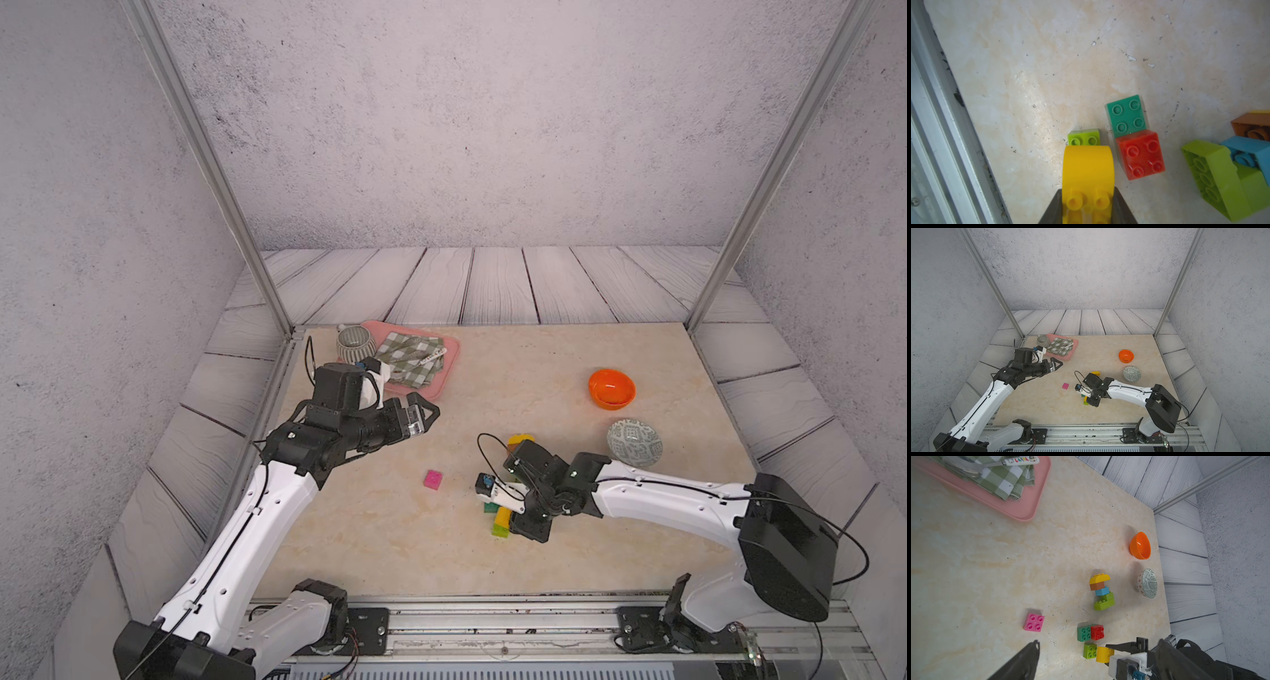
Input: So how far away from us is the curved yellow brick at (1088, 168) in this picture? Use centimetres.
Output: about 7.2 centimeters
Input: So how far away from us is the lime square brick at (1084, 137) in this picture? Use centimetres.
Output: about 12.0 centimeters
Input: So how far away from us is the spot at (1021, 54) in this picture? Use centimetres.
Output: about 13.8 centimeters
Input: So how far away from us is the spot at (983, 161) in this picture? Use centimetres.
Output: about 15.4 centimeters
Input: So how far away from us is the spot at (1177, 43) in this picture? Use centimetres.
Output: about 12.9 centimeters
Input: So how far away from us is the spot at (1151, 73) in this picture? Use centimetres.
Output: about 13.3 centimeters
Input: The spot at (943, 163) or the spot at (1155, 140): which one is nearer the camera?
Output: the spot at (1155, 140)
